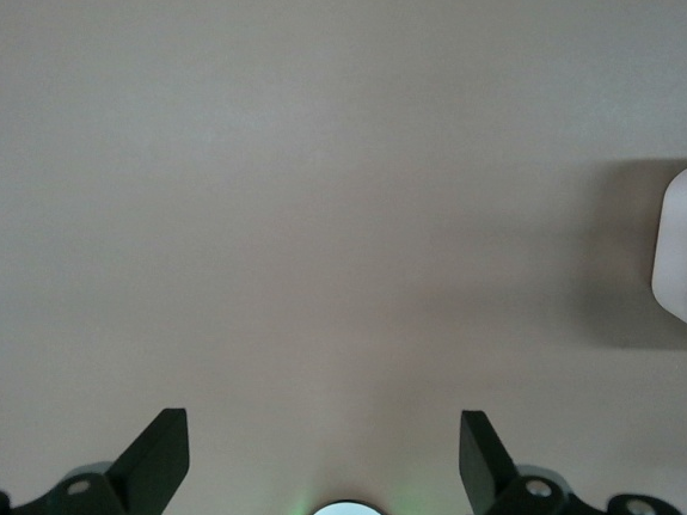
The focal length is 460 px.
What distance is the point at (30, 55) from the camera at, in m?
Approximately 0.61 m.
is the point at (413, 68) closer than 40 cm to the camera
Nope.
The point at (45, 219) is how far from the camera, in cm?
Approximately 65 cm.
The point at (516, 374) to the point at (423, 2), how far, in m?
Approximately 0.51 m.
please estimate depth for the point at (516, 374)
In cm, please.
Approximately 65 cm.
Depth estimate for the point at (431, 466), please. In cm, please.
Approximately 69 cm.
